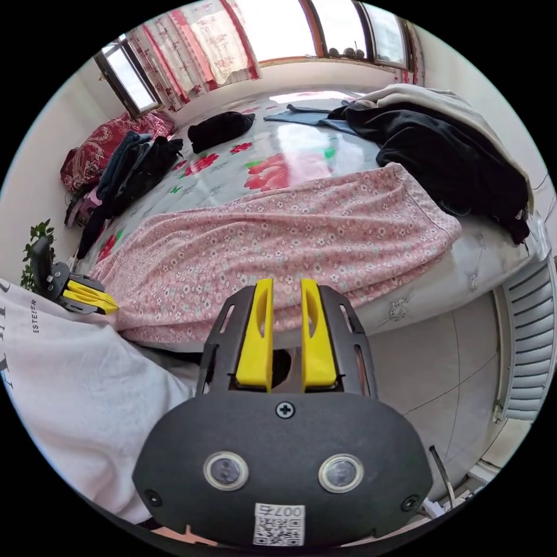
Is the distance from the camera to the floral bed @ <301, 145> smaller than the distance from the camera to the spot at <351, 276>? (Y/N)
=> N
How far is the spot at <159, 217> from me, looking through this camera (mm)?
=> 305 mm
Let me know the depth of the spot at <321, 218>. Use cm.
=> 20.3 cm
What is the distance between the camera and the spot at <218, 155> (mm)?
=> 411 mm
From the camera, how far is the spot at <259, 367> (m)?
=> 0.063 m
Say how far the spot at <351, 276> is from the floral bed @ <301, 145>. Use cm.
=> 38.9 cm
